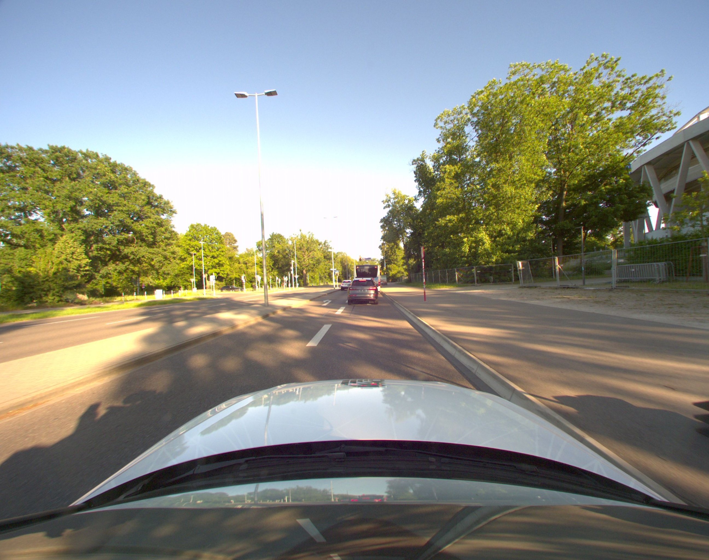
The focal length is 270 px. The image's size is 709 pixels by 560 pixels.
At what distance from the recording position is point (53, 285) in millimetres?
22599

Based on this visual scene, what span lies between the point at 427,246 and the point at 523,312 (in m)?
34.9

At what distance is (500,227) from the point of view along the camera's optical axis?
95.9ft

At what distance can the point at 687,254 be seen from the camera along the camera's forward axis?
48.2ft

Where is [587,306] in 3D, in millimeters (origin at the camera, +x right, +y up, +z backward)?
(7605, -935, -8840)

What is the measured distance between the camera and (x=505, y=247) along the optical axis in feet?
89.3

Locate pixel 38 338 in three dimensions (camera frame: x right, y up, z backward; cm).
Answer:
(-961, -179, -795)

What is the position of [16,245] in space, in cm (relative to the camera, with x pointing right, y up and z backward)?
(-4154, 389, -3210)

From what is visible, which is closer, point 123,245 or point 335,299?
point 335,299

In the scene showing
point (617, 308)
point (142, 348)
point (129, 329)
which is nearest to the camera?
point (142, 348)

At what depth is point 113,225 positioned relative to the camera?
115 feet

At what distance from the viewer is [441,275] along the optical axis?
129 ft

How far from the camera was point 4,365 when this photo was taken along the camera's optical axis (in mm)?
4642

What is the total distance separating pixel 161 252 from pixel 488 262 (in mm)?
43673

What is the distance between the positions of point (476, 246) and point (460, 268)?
3608mm

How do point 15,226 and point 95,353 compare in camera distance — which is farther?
point 15,226

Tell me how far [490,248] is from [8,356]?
33.2m

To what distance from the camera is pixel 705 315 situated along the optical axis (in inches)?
246

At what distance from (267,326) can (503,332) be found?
712 cm

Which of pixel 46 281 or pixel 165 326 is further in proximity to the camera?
pixel 46 281

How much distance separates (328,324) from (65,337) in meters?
7.94

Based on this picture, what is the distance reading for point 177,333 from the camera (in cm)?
738

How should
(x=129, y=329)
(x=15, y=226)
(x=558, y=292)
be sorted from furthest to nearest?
(x=15, y=226), (x=558, y=292), (x=129, y=329)
